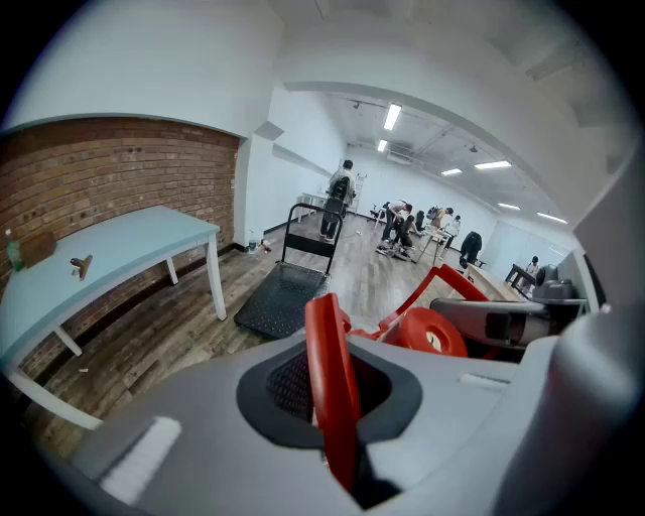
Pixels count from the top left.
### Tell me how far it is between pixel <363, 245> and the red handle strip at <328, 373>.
about 3.322 meters

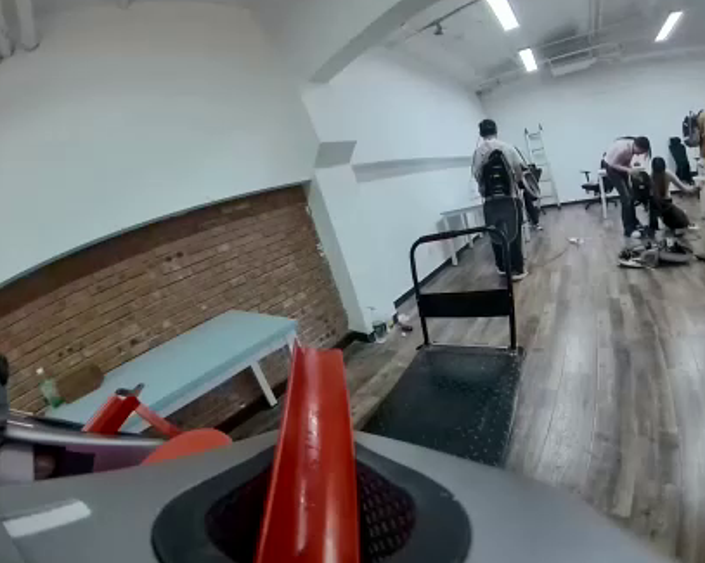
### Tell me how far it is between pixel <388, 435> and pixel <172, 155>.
about 1.809 meters

